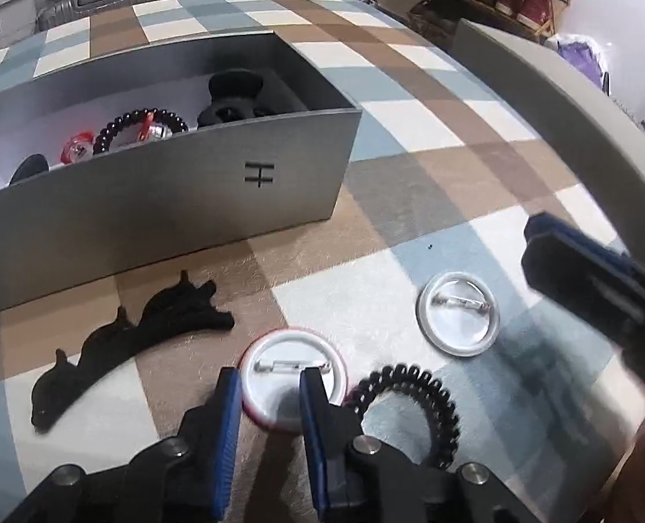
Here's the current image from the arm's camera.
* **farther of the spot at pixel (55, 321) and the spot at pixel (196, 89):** the spot at pixel (196, 89)
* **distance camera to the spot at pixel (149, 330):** 12.1 centimeters
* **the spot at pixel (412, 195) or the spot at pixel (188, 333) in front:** the spot at pixel (188, 333)
